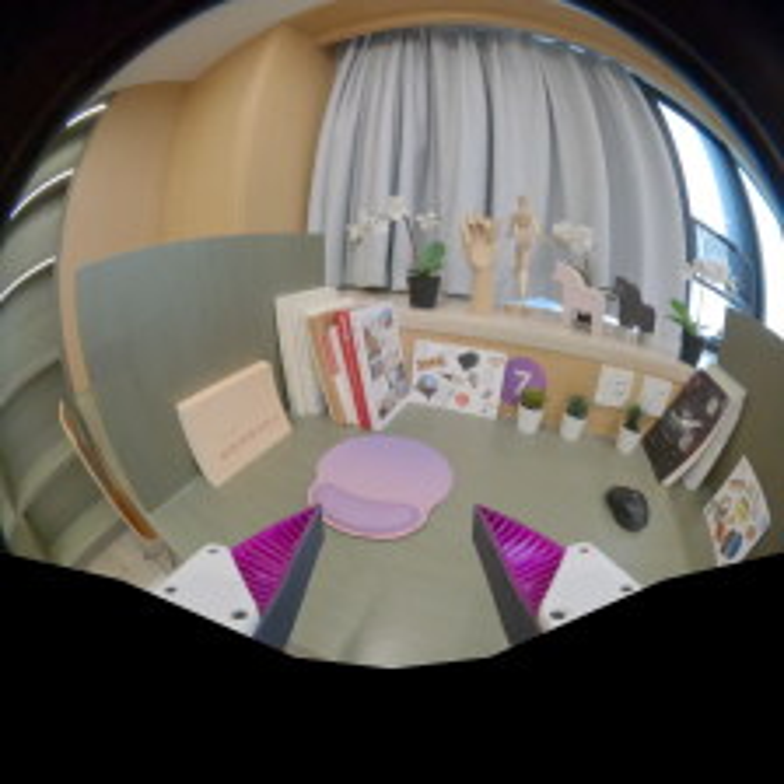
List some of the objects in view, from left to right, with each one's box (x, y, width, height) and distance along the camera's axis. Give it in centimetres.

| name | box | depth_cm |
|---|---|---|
| book | [276, 287, 64, 129] | 61.8 |
| book | [304, 298, 50, 126] | 58.1 |
| purple mouse pad | [308, 434, 144, 105] | 47.7 |
| book | [326, 326, 31, 98] | 58.3 |
| white orchid plant | [346, 196, 98, 80] | 60.2 |
| book | [350, 301, 60, 129] | 62.7 |
| sticker sheet | [410, 340, 98, 80] | 69.9 |
| wooden hand model | [462, 214, 38, 101] | 60.8 |
| wooden mannequin figure | [508, 196, 45, 105] | 64.6 |
| small potted plant | [518, 385, 28, 49] | 60.2 |
| pink horse figurine | [553, 262, 53, 74] | 59.4 |
| small potted plant | [560, 396, 28, 45] | 57.5 |
| black computer mouse | [606, 486, 42, 46] | 35.5 |
| black horse figurine | [612, 276, 42, 56] | 53.0 |
| small potted plant | [616, 402, 28, 53] | 51.4 |

